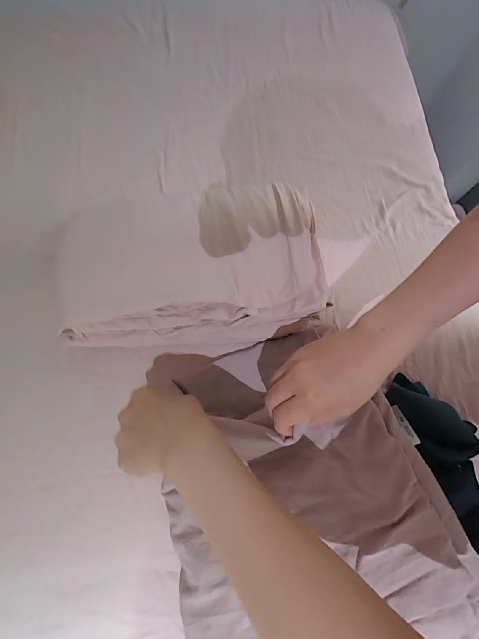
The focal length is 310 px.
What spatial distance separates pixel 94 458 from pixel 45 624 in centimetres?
18.1

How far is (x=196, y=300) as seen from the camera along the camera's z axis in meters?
0.41

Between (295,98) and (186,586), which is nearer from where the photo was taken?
(186,586)

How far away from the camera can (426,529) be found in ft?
1.03

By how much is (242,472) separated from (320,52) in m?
0.85

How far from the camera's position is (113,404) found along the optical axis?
43.9cm

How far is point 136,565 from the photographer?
389 millimetres

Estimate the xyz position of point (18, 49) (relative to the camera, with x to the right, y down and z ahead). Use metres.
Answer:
(-0.420, -0.513, 0.597)

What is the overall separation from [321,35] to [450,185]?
610 millimetres

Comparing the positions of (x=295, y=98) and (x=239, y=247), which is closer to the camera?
(x=239, y=247)

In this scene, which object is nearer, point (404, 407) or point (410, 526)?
point (410, 526)

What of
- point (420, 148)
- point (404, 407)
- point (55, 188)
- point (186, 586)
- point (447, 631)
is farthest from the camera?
point (420, 148)

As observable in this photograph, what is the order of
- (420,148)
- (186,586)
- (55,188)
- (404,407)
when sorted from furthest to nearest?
(420,148) > (55,188) > (404,407) > (186,586)

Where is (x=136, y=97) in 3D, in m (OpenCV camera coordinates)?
(-0.191, -0.412, 0.583)

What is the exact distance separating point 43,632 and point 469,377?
2.057ft

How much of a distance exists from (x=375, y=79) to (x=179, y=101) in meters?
0.56

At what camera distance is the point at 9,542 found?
1.258ft

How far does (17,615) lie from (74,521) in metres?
0.11

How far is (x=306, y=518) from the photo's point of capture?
0.34 metres

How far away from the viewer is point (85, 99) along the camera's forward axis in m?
0.57

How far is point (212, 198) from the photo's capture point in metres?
0.45

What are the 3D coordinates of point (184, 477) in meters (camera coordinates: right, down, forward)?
(-0.043, 0.123, 0.245)

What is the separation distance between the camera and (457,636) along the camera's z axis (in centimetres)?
27.6
